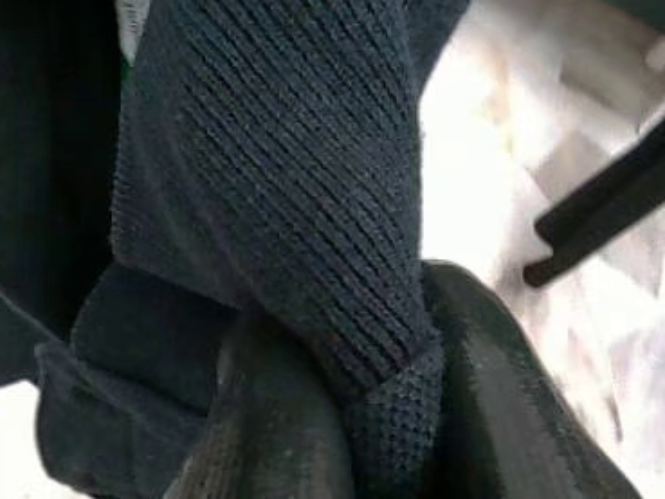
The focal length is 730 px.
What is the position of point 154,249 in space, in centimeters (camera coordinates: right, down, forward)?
(-2.4, 0.0, 9.5)

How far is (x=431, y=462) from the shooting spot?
0.063 m

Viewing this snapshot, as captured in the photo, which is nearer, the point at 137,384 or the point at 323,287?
the point at 323,287

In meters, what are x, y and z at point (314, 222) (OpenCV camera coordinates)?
(-0.002, -0.002, 0.065)

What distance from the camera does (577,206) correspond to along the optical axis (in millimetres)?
1072

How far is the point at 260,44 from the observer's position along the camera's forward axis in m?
0.067

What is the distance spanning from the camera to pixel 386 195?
6.7 centimetres

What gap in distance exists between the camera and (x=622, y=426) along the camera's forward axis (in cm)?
109.7

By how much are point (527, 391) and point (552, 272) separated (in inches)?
43.58

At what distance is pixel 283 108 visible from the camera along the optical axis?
0.067 meters

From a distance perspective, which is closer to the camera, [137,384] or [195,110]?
[195,110]

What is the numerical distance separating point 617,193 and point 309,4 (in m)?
1.008

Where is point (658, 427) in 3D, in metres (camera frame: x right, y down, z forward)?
(0.473, 0.263, 1.120)

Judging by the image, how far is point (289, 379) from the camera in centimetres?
6.2

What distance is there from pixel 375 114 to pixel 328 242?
0.043 feet

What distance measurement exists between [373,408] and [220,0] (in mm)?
39

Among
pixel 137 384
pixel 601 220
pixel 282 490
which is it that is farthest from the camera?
pixel 601 220

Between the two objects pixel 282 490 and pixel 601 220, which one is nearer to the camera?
pixel 282 490

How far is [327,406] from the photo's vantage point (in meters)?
0.061

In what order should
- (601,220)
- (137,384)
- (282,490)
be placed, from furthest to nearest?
(601,220)
(137,384)
(282,490)

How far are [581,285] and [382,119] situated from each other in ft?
3.999

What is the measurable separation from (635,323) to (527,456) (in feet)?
4.120

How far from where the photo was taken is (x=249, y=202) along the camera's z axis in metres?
0.066
